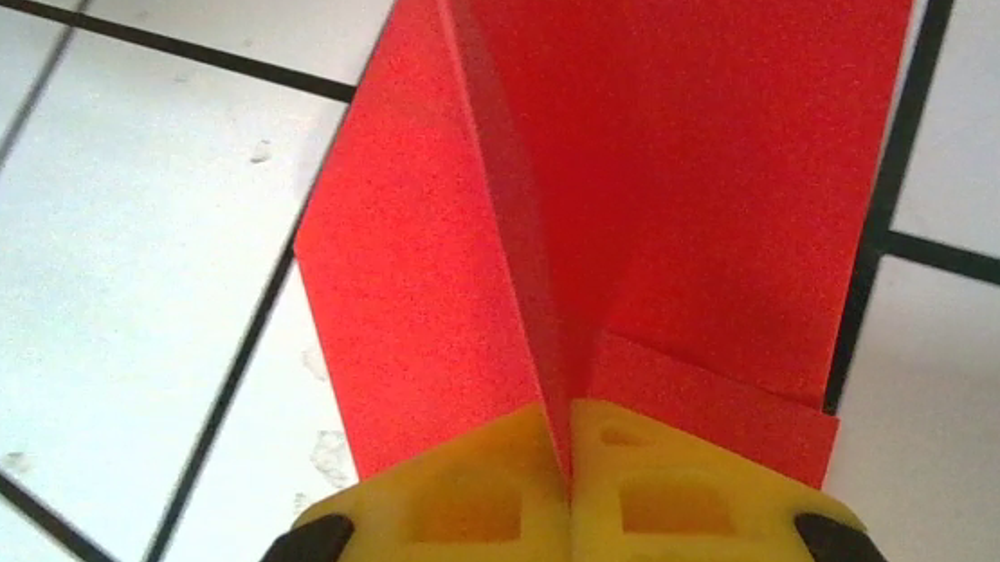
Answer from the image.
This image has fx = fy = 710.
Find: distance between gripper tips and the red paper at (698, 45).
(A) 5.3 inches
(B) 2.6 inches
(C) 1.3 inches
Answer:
B
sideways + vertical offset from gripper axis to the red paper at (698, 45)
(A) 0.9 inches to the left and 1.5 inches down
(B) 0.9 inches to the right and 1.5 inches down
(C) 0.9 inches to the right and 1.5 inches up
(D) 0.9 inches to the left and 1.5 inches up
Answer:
C
